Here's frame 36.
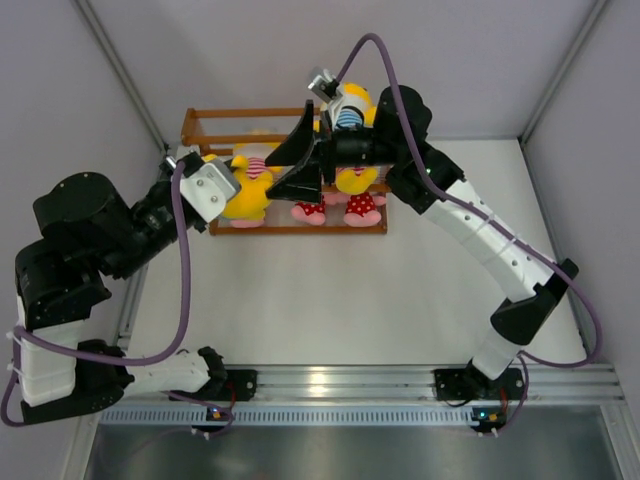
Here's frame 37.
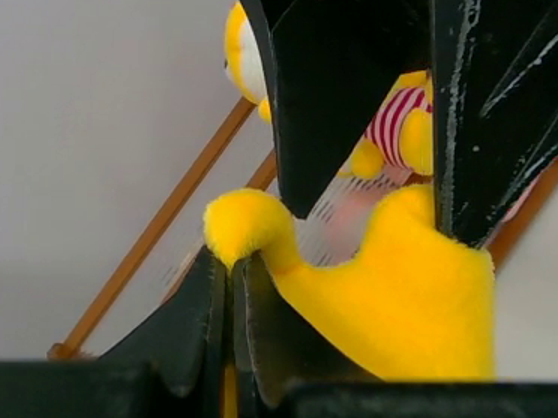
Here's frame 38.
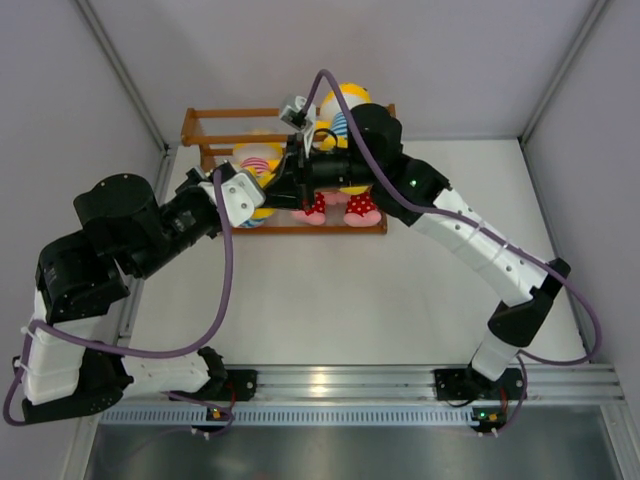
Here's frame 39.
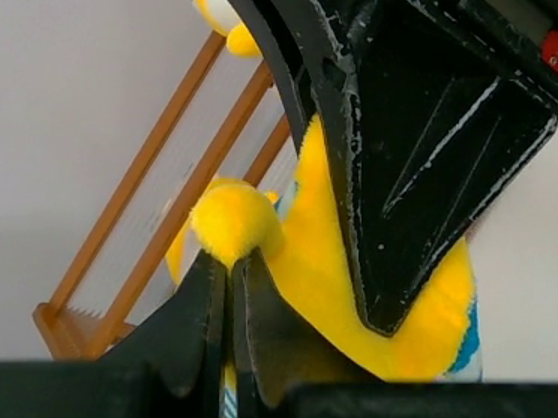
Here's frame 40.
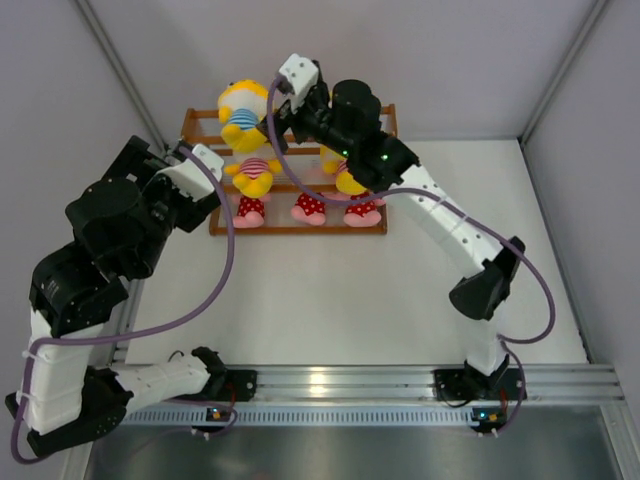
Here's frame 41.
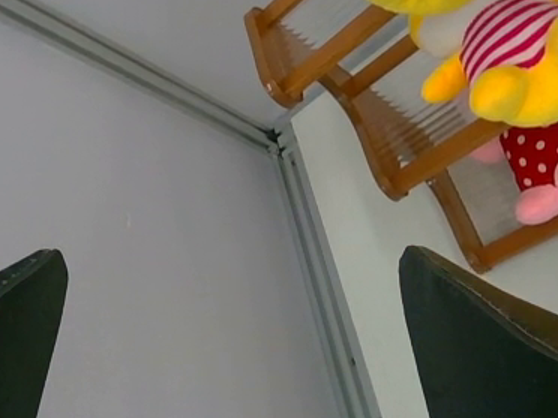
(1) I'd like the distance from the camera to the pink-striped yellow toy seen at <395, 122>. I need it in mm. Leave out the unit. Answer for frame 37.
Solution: 539
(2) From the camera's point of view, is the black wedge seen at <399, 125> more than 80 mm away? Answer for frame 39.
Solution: yes
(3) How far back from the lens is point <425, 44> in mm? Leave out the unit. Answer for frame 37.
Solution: 231
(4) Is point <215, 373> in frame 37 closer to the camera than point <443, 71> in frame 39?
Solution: yes
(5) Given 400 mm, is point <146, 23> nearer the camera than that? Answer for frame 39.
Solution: no
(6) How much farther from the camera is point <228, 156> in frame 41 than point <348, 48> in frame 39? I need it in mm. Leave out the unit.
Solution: 701
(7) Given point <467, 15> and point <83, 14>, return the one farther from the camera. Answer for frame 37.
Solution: point <83, 14>
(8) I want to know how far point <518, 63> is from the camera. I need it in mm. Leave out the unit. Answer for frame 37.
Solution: 155
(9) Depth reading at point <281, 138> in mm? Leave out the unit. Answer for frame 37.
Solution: 240
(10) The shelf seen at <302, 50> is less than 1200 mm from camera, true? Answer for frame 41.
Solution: yes
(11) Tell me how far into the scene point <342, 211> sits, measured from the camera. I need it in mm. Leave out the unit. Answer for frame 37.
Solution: 719
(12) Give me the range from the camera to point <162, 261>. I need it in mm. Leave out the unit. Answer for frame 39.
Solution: 551
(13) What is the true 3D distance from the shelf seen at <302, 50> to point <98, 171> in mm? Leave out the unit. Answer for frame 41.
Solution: 274
